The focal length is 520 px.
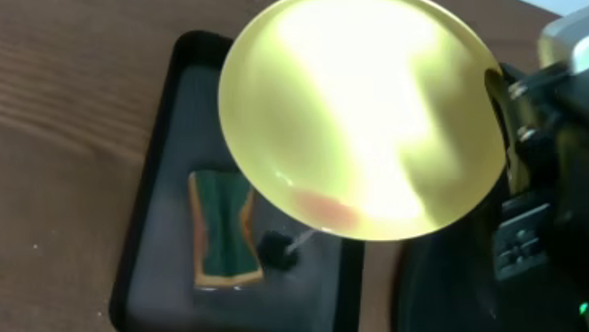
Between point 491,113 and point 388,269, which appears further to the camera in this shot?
point 388,269

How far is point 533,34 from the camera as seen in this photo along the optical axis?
644mm

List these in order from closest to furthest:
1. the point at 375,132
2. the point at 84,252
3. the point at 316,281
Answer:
the point at 375,132
the point at 84,252
the point at 316,281

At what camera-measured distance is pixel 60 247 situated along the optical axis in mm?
416

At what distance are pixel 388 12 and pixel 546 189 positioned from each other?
5.05 inches

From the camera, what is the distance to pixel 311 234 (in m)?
0.469

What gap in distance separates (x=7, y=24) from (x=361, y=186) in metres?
0.352

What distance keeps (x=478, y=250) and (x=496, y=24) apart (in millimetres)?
293

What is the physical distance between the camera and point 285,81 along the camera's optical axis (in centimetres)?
32.1

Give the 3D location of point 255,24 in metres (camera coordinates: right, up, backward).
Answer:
(-0.021, 0.077, -0.297)

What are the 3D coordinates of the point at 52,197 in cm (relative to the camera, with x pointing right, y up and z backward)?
(-19.3, -2.6, -42.9)

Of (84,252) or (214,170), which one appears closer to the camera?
(84,252)

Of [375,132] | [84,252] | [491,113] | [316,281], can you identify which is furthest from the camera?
[316,281]

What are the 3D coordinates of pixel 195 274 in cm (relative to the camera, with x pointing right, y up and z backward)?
(-8.0, -8.9, -42.5)

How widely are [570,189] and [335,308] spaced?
0.900ft

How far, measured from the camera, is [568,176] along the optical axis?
0.678 feet

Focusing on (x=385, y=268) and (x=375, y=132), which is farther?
(x=385, y=268)

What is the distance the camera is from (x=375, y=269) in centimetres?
47.1

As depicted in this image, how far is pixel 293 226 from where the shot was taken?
468mm

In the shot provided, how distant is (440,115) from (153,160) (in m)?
0.253

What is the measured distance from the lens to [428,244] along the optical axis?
19.21 inches

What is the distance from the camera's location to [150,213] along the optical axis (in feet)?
1.449

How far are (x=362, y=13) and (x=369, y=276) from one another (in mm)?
255
